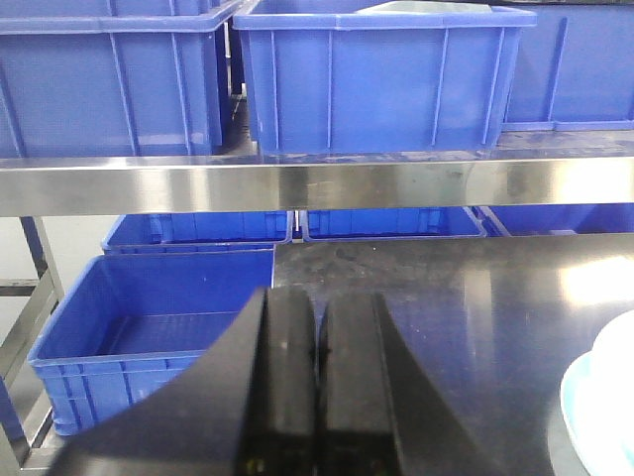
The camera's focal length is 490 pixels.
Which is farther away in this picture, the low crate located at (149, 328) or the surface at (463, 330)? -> low crate located at (149, 328)
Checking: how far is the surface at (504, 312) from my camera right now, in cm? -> 48
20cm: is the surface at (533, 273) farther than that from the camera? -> Yes
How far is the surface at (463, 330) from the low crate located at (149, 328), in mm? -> 826
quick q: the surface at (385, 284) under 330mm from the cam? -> No
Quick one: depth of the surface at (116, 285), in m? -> 1.11
